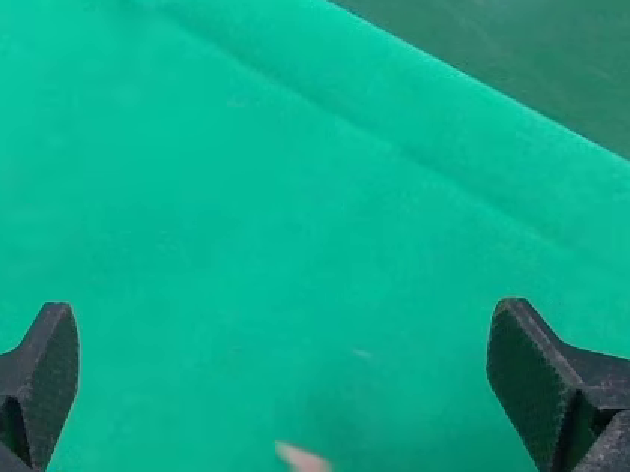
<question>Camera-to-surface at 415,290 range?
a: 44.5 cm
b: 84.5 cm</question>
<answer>a: 44.5 cm</answer>
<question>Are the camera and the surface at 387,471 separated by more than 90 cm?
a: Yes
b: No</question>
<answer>b: No</answer>
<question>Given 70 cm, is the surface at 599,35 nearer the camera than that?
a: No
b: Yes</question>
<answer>b: Yes</answer>
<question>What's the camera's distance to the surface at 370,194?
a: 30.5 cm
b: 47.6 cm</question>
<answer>b: 47.6 cm</answer>
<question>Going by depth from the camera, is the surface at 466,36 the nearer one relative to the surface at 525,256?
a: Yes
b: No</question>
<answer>b: No</answer>
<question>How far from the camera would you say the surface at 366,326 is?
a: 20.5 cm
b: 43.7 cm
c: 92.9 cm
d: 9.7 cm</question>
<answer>b: 43.7 cm</answer>
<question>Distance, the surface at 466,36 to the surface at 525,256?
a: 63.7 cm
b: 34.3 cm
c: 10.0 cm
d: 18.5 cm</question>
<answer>d: 18.5 cm</answer>
